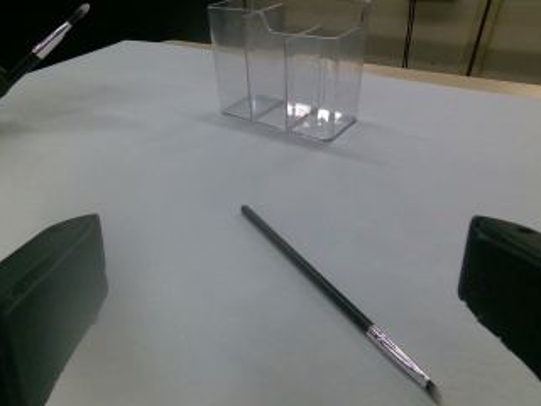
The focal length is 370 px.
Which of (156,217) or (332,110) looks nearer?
(156,217)

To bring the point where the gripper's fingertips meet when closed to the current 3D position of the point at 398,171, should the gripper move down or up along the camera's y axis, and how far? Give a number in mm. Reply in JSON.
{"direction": "up", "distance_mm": 29}

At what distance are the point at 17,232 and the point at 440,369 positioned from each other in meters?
0.260

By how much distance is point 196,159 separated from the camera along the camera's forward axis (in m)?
0.303

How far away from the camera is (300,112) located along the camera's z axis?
31.5 cm

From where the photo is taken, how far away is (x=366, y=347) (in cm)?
16.7

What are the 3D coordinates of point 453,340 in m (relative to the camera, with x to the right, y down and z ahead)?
(0.082, 0.062, 0.168)

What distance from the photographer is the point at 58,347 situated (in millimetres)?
66

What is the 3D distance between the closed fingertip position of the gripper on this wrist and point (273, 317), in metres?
0.085

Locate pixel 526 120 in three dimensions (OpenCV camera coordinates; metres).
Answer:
(0.221, -0.071, 0.330)

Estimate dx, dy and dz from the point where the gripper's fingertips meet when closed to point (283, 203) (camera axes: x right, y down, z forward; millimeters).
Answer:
(7, -6, 139)

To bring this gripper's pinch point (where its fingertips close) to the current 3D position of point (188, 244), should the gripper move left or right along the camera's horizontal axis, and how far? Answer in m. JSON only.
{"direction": "left", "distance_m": 0.052}

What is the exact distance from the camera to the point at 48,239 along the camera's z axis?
7.1cm

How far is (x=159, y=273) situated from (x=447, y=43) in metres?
1.469

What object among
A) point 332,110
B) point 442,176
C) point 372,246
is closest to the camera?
point 372,246

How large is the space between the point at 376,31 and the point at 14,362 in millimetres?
1601

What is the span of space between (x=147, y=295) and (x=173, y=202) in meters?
0.083

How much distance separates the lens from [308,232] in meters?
0.229

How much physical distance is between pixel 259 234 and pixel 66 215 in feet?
0.456

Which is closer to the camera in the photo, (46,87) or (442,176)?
(442,176)

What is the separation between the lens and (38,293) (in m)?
0.060

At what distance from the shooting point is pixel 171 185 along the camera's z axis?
0.276m

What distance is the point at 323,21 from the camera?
0.320 metres

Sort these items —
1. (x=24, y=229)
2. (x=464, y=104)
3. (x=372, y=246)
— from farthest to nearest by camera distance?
(x=464, y=104) → (x=24, y=229) → (x=372, y=246)

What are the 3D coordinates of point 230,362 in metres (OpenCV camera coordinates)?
(-0.018, 0.071, 0.163)

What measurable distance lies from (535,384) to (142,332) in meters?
0.169
